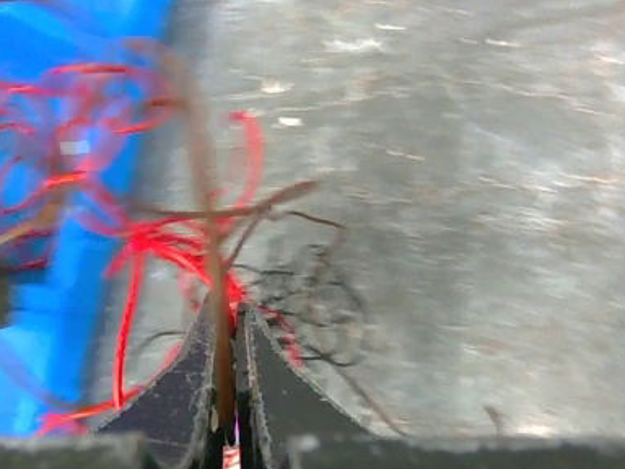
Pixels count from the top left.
| the point at (367, 287) camera range (millimetres) | 342 |
| the point at (575, 147) distance from viewpoint (millimetres) | 330 |
| the point at (454, 49) depth value (millimetres) | 354 |
| 3D distance between the point at (454, 49) and the point at (238, 210) (millimetres) | 147 |
| farther target (the point at (438, 160), the point at (51, 158)) | point at (51, 158) |
| the point at (593, 372) depth (from camera) (millimetres) | 309 |
